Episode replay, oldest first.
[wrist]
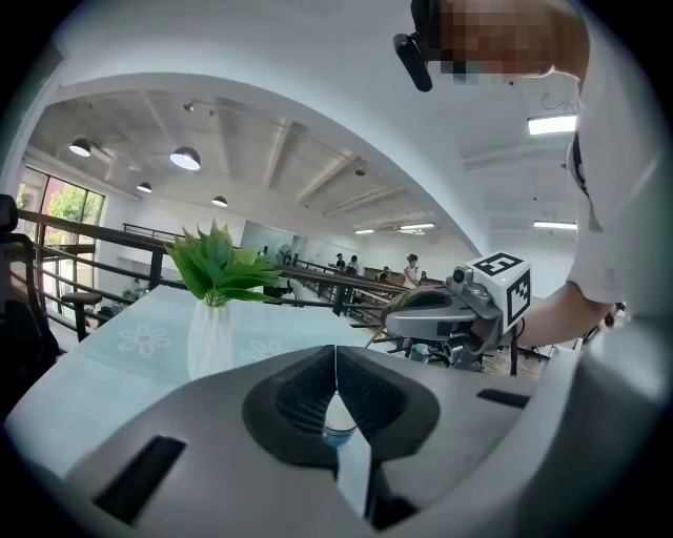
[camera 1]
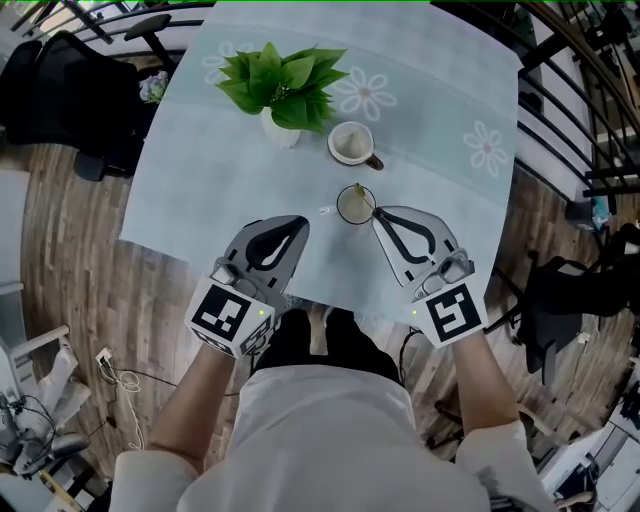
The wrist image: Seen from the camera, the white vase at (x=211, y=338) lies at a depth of 0.18 m.
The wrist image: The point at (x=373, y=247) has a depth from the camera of 5.70 m.
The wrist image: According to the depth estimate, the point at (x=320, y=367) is 0.09 m from the camera.
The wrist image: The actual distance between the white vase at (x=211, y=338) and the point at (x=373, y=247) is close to 5.81 m.
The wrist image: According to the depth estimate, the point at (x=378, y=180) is 3.38 m from the camera.
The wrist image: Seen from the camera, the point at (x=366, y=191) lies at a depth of 4.04 m.
